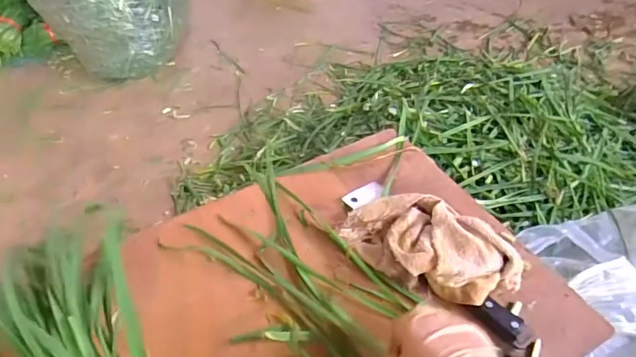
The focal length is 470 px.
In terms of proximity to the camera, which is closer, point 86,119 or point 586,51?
point 86,119

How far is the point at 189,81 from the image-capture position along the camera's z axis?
5.221 ft

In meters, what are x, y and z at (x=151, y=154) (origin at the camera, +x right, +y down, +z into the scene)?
(-0.469, -0.068, 1.334)

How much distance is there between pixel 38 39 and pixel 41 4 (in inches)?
12.70

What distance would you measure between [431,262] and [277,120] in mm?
971

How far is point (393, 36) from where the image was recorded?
1.760 meters

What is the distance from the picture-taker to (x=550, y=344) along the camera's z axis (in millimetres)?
487

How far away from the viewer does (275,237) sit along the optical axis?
0.598 meters

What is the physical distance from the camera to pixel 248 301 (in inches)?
21.25

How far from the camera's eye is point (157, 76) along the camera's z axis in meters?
1.603

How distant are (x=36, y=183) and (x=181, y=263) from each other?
0.920 meters

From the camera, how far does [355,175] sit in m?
0.680

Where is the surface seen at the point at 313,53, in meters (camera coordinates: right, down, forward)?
(-0.017, -0.439, 1.660)

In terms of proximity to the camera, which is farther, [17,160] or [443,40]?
[443,40]

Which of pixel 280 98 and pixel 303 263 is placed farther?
pixel 280 98

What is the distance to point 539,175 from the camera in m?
0.965

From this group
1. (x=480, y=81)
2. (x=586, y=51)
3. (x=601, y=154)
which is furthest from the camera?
(x=586, y=51)

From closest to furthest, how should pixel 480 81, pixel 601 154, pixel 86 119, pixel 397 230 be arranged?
pixel 397 230
pixel 601 154
pixel 480 81
pixel 86 119

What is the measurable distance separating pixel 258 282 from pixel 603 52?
1.594 meters

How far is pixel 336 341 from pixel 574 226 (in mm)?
548

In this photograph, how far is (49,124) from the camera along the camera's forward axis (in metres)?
1.453

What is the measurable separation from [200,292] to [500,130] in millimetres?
769

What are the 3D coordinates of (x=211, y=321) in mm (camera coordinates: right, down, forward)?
(-118, 159, 525)
